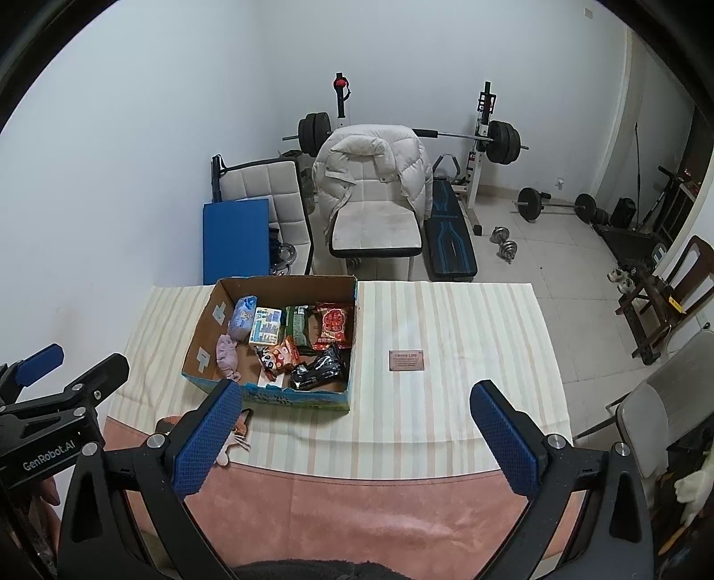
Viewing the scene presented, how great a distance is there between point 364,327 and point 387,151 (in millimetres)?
949

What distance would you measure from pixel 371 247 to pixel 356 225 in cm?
16.2

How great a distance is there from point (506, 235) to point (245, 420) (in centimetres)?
180.6

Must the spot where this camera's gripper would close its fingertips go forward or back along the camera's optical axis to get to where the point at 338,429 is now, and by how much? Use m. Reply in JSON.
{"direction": "forward", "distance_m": 0.323}

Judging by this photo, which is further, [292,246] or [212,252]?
[292,246]

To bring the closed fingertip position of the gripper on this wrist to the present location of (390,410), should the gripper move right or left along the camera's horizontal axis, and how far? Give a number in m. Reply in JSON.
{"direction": "right", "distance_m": 0.062}

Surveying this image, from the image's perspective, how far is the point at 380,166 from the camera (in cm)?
119.5

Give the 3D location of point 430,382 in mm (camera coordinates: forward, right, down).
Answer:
(495, 142, 152)

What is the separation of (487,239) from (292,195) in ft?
4.42

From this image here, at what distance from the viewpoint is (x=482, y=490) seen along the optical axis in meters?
0.36

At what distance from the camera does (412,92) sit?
4.650 ft

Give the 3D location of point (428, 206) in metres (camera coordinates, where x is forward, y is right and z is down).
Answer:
(1.412, 0.401, -0.530)

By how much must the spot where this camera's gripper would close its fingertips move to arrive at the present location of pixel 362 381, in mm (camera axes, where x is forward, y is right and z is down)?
(377, 11, 113)

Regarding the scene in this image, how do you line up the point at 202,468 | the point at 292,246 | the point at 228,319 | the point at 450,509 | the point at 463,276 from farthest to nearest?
the point at 463,276, the point at 292,246, the point at 228,319, the point at 450,509, the point at 202,468

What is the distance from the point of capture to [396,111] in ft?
5.07

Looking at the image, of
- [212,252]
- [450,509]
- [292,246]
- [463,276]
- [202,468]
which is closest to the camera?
[202,468]

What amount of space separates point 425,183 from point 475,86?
1.01m

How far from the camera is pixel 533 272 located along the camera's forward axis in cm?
151.1

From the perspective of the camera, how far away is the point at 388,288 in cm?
63.6

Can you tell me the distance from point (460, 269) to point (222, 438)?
1516 mm

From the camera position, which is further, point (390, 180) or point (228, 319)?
point (390, 180)

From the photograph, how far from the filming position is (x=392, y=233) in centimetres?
119.2

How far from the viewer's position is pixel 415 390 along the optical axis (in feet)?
1.60

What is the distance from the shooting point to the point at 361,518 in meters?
0.35

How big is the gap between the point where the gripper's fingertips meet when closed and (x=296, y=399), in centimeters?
34.4

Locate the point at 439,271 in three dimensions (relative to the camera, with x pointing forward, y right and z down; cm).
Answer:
(145.5, 46.1, -17.5)
